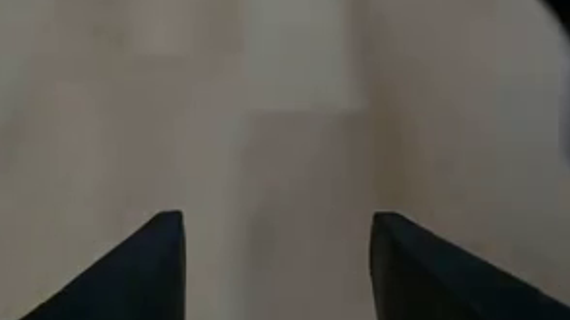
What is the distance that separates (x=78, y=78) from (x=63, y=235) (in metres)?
0.077

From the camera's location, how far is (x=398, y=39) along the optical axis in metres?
0.274

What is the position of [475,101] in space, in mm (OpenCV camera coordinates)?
(73, -23, 250)

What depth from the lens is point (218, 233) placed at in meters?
0.205

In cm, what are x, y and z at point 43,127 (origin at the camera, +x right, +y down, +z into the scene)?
(-9.2, -1.2, 23.3)

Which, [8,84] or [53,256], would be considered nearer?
[53,256]

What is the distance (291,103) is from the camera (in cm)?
24.5

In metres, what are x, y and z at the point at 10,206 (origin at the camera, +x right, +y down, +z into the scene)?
(-0.093, 0.016, 0.208)

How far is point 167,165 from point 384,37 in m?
0.112

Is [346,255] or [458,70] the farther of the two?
[458,70]

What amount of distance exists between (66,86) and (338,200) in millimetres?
118

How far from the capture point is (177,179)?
219mm

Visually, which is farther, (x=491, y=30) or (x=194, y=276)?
(x=491, y=30)

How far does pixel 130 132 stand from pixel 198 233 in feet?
0.173

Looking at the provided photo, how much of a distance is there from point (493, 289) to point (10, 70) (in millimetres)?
229

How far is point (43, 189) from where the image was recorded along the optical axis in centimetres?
21.3

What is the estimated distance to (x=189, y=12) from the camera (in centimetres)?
28.1

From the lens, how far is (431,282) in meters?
0.086

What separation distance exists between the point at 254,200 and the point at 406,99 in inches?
3.01

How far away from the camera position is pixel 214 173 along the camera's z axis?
221mm

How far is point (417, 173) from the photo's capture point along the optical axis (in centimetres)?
22.5
